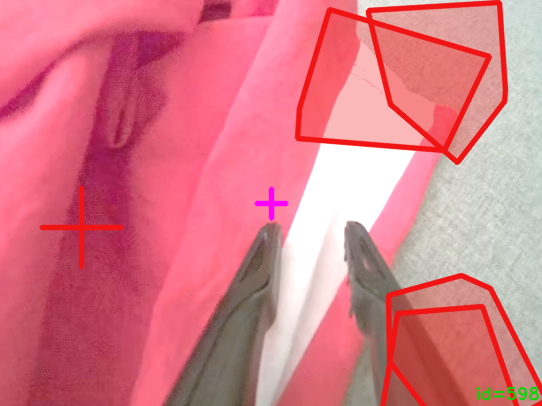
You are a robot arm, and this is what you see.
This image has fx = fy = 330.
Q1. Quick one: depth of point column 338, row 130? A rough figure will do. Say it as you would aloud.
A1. twelve centimetres

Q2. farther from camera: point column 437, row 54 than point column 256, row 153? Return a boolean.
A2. true

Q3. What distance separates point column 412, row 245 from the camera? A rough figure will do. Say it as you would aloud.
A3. thirteen centimetres

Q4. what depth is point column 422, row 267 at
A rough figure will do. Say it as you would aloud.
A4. twelve centimetres

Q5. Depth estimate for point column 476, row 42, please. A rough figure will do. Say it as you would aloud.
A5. nineteen centimetres

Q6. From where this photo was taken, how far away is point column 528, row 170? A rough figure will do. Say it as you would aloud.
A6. fifteen centimetres

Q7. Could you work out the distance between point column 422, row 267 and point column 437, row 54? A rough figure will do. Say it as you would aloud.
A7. thirteen centimetres

